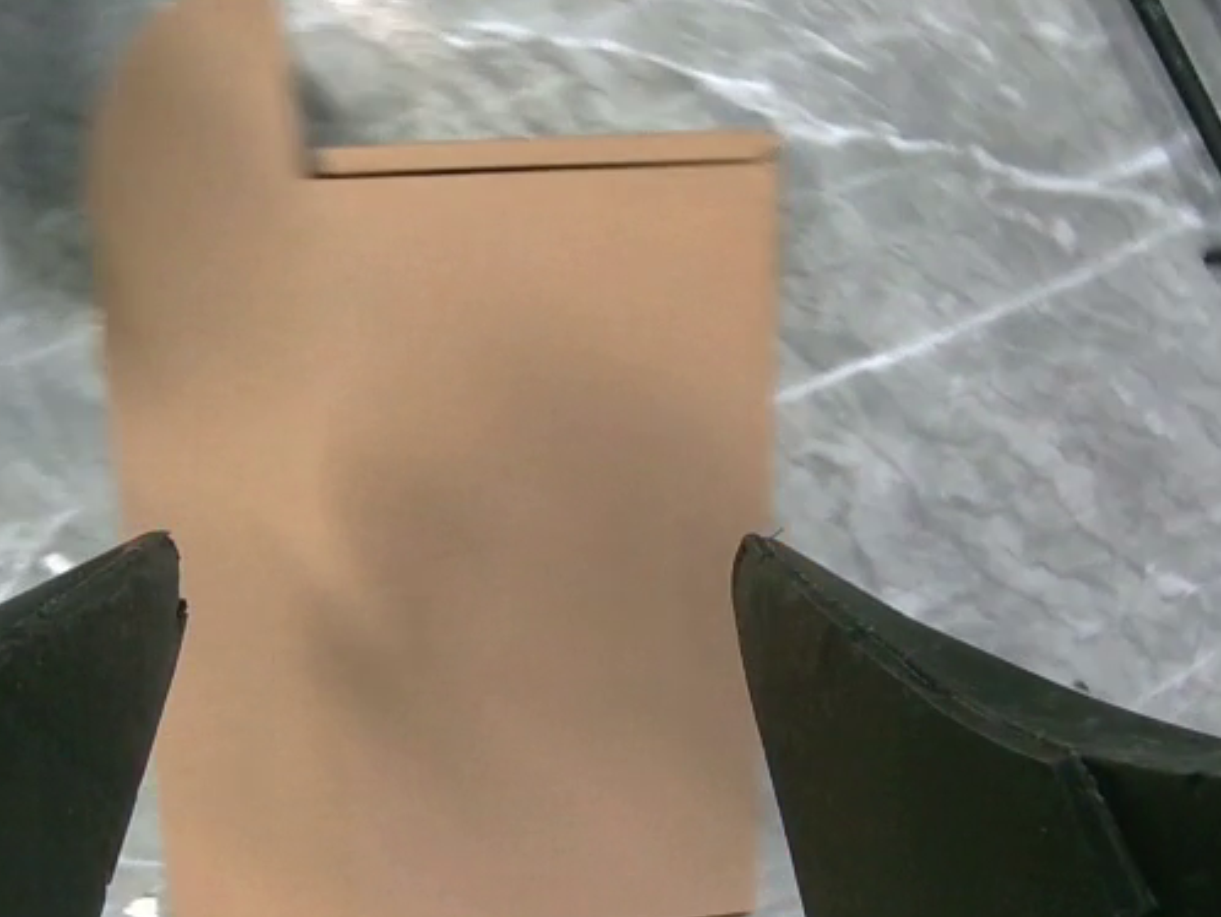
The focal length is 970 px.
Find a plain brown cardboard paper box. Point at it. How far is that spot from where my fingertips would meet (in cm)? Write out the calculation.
Where the fingertips would meet: pixel (454, 558), depth ~ 14.9 cm
Plain brown cardboard paper box: pixel (440, 393), depth ~ 19.6 cm
Ahead = object depth - fingertip depth = 19.6 - 14.9 = 4.7 cm
Right of the fingertips ~ -0.5 cm
Down from the fingertips ~ -2.7 cm
Total distance = sqrt(ahead**2 + right**2 + down**2) = sqrt(4.7**2 + (-0.5)**2 + (-2.7)**2) = 5.4 cm
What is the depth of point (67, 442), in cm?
24.9
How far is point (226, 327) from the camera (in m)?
0.194
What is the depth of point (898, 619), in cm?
10.7
